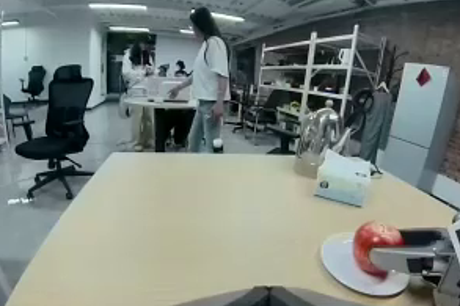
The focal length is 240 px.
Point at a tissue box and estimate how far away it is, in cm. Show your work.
Pixel: (343, 178)
Edge pixels: (317, 171), (367, 185)
Apparent size = sqrt((367 - 317)^2 + (185 - 171)^2) = 52 px
True size ≈ 12.7 cm
Distance = focal length * true size / apparent size = 240 * 12.7 / 52 = 58.6 cm
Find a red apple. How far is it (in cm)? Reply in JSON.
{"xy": [374, 233], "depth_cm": 32.4}
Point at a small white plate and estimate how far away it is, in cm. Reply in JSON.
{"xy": [335, 253], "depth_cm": 37.3}
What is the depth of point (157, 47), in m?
5.017
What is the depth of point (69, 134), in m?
1.767
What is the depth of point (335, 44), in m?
3.404
